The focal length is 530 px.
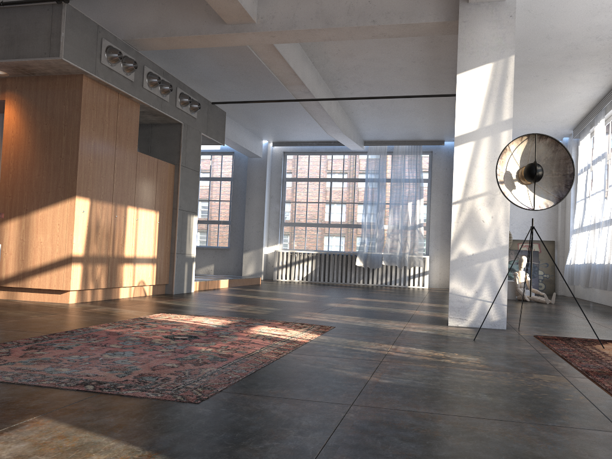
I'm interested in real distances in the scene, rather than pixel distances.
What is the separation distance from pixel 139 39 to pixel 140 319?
385cm

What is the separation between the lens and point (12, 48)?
5.90m

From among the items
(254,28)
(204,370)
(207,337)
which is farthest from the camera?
(254,28)

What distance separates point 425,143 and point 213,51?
7248 millimetres

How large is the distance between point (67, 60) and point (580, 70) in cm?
771

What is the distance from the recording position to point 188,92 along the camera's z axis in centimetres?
856

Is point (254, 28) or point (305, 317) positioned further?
point (254, 28)

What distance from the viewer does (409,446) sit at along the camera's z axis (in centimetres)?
185

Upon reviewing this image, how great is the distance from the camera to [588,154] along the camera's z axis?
1147 cm

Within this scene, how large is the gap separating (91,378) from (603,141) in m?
10.3

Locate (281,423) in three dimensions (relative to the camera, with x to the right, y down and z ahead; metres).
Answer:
(-0.18, 0.71, 2.05)

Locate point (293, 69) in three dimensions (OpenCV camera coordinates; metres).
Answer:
(-0.53, -2.58, 7.94)

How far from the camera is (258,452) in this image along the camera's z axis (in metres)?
1.73

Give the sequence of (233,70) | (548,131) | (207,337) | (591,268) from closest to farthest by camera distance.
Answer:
(207,337), (233,70), (591,268), (548,131)

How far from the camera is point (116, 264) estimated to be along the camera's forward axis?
701cm

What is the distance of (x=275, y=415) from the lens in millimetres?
2149

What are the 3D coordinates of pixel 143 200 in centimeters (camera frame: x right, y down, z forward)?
(-265, -58, 758)

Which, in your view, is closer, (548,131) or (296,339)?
(296,339)

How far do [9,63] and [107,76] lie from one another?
3.38ft

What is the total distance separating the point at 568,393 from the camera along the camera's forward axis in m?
2.75

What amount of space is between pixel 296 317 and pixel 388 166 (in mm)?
9626

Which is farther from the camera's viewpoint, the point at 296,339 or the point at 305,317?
the point at 305,317

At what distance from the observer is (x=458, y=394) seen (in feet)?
8.61
